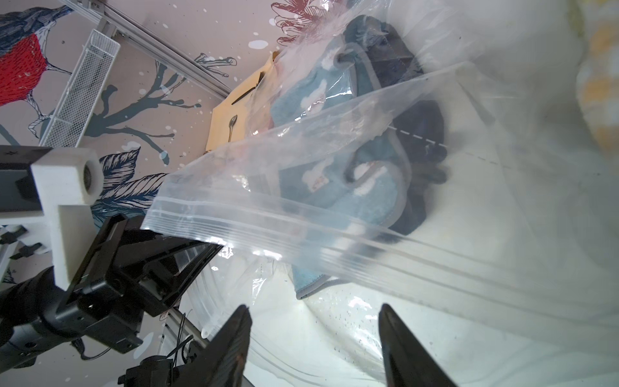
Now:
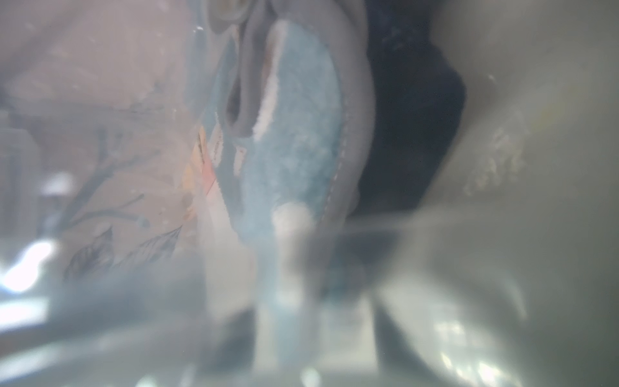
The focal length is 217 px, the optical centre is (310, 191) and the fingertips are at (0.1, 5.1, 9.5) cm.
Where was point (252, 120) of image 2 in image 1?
[356, 186]
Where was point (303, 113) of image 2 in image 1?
[381, 201]
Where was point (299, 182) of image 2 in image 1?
[369, 218]
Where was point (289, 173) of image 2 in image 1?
[368, 214]
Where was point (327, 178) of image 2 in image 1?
[378, 221]
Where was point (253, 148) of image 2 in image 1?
[353, 195]
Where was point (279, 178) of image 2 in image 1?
[362, 213]
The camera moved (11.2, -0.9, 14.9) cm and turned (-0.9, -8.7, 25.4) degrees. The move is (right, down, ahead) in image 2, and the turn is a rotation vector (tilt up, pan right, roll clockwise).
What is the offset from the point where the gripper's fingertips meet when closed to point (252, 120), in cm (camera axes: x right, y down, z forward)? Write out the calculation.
Match in image 1: (356, 186)
Lens distortion: small
With the camera's turn undone = (356, 186) rotated by (0.9, 8.7, -25.4) degrees = (383, 155)
Shift in x = 383 − 252 = 131 px
Pixels from centre = 383 − 310 = 73 px
Depth = (focal length × move right − pixels from centre × move ahead) / shift = (217 × 11.2 − 73 × 14.9) / 131 = (2430.4 − 1087.7) / 131 = 1342.7 / 131 = 10.2 cm
Right of the camera ≈ -2.7 cm
Down from the camera ≈ -3.1 cm
Offset = (right, down, depth) − fingertips = (-2.7, -3.1, 10.2) − (0.1, 5.1, 9.5) = (-2.8, -8.2, 0.7) cm
If I closed now, would that point be between the fingertips? no
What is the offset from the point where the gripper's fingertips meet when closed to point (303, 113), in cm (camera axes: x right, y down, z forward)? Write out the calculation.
Match in image 1: (381, 201)
Lens distortion: small
With the camera's turn undone = (381, 201) rotated by (0.9, 8.7, -25.4) degrees = (415, 157)
Shift in x = 415 − 303 = 112 px
Pixels from centre = 415 − 310 = 105 px
Depth = (focal length × move right − pixels from centre × move ahead) / shift = (217 × 11.2 − 105 × 14.9) / 112 = (2430.4 − 1564.5) / 112 = 865.9 / 112 = 7.7 cm
Right of the camera ≈ -0.2 cm
Down from the camera ≈ -2.6 cm
Offset = (right, down, depth) − fingertips = (-0.2, -2.6, 7.7) − (0.1, 5.1, 9.5) = (-0.3, -7.7, -1.8) cm
If I closed now, would that point be between the fingertips? no
